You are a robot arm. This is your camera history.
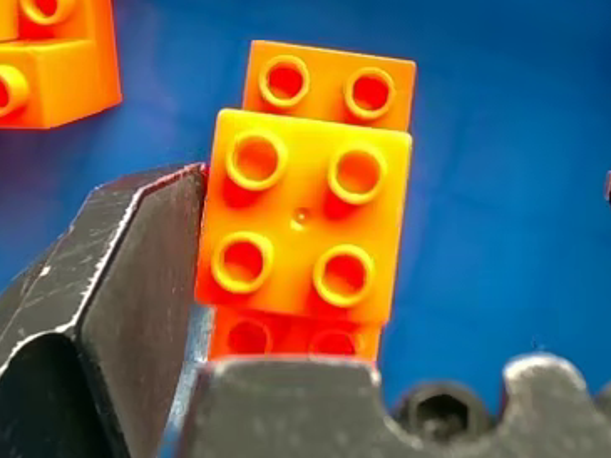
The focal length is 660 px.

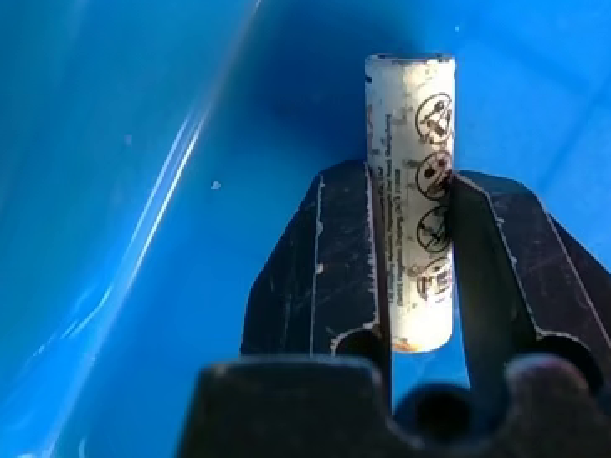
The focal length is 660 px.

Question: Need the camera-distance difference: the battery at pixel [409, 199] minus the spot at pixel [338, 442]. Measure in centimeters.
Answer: 5.5 centimetres

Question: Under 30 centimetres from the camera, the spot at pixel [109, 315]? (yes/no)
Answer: yes

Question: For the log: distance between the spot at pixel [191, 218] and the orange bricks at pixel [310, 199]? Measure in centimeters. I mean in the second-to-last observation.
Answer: 1.9 centimetres

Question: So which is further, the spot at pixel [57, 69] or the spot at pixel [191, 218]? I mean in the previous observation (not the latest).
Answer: the spot at pixel [57, 69]

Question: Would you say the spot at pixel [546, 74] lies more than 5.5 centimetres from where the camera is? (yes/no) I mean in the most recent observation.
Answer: yes

